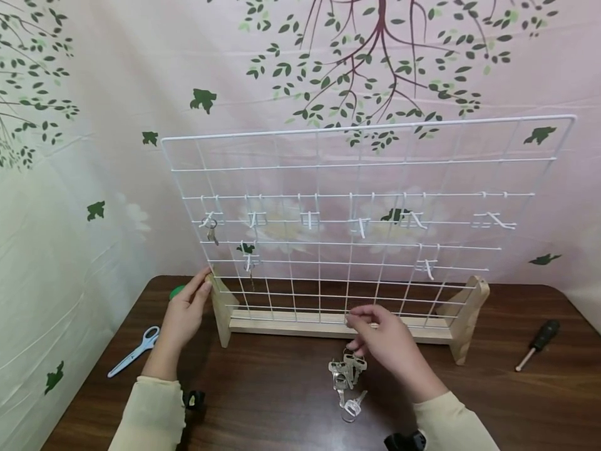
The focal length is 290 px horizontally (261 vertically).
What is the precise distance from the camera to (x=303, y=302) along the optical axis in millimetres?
663

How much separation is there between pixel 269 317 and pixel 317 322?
10.2 cm

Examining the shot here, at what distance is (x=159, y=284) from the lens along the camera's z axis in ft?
2.52

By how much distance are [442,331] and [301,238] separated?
13.38 inches

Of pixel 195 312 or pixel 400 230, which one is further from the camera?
pixel 400 230

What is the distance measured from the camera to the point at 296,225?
59.1 centimetres

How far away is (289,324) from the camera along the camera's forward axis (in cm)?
61.6

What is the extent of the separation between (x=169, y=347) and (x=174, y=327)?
3.3 cm

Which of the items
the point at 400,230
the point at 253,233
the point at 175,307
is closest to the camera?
the point at 175,307

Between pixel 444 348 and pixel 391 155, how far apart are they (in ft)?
1.41

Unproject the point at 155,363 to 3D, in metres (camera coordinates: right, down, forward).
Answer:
(-0.222, 0.234, 0.419)

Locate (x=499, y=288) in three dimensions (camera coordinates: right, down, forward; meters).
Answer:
(0.445, 0.159, 0.711)

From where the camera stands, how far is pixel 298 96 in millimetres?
416

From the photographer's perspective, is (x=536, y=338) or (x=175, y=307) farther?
(x=536, y=338)

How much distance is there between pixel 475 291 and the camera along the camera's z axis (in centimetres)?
49.8

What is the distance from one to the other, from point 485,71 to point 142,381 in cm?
66.1

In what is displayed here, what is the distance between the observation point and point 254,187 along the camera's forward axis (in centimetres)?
53.4

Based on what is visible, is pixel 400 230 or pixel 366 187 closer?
pixel 366 187

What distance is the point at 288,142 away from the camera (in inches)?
18.12

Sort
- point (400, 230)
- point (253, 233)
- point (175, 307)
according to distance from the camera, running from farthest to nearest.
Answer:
point (253, 233) → point (400, 230) → point (175, 307)

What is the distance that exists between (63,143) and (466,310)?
2.538 ft

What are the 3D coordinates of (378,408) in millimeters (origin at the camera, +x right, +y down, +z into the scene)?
(130, 342, 507)

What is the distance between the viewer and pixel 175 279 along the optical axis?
32.50 inches
